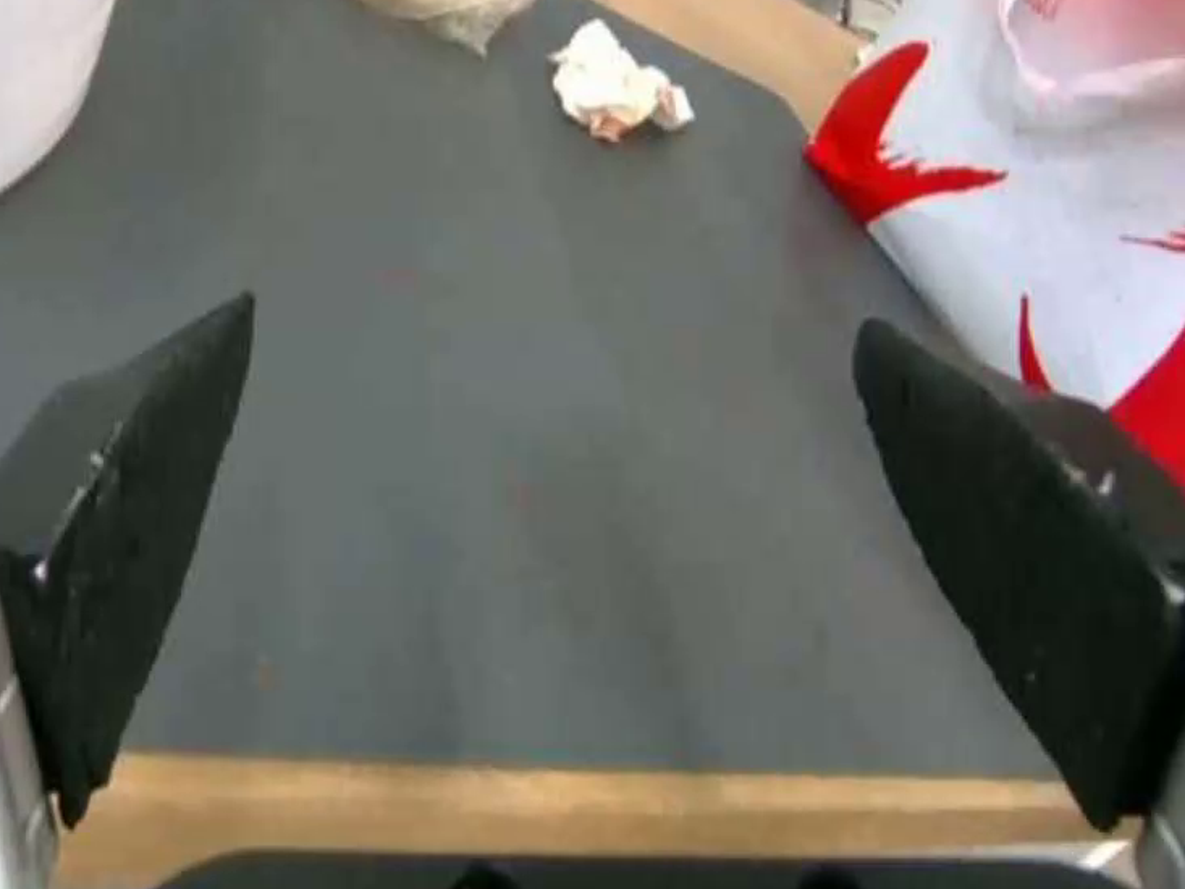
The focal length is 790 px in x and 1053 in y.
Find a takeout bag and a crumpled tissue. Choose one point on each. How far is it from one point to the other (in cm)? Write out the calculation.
Takeout bag: at (1104, 164), depth ≈ 34.9 cm
Crumpled tissue: at (615, 81), depth ≈ 40.3 cm
Offset in the image plane ≈ 21.6 cm
Depth offset = 40.3 - 34.9 = 5.4 cm
Distance = sqrt(offset in the image plane^2 + depth offset^2) = sqrt(21.6^2 + 5.4^2) = 22.3 cm
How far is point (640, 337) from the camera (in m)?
0.31
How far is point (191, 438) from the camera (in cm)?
10.6
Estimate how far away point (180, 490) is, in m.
0.10
